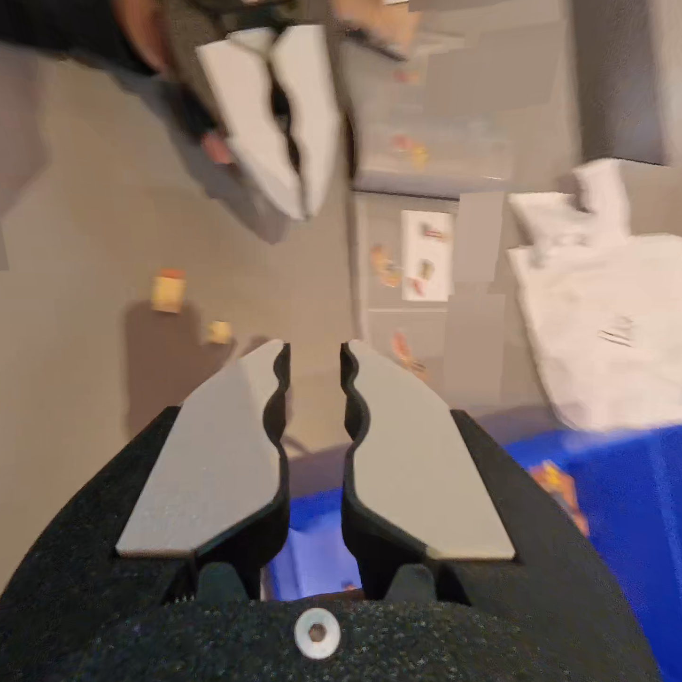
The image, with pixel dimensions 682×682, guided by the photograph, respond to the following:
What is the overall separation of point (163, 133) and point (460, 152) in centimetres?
23.0

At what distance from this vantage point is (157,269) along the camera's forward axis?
269mm

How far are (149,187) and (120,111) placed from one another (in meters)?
0.058

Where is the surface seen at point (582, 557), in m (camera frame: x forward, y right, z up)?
(0.064, 0.040, -0.037)

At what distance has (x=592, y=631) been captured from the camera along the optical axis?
2.10 inches

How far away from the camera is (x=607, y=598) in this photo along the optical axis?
0.058 meters

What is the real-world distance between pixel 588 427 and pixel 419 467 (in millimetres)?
342

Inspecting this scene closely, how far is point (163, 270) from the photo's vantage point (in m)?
0.270

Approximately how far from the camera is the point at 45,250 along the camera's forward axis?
0.811ft

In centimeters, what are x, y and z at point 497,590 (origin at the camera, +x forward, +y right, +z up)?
(5.7, 2.4, -3.9)

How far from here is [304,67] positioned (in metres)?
0.215

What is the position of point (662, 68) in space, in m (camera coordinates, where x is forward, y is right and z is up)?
(0.486, 0.357, 0.302)

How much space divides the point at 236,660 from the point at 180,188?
1.002ft

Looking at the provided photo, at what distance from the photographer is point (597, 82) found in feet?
1.469

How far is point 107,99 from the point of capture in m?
0.278

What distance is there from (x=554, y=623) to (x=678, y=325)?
1.403 ft

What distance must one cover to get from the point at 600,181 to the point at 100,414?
1.518 ft

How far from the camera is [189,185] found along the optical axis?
0.941ft
